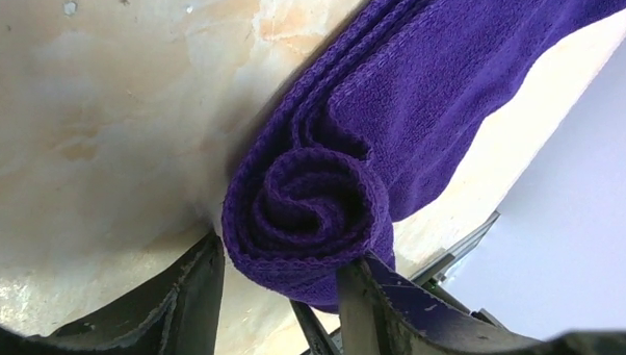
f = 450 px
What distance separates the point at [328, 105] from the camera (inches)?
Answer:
5.3 inches
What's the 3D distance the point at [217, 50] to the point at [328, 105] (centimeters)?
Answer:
4.2 centimeters
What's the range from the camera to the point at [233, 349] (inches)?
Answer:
9.0 inches
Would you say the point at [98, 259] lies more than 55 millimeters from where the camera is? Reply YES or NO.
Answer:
YES
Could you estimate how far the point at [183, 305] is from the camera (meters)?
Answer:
0.085 meters
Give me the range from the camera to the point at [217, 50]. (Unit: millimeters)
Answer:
101 millimeters
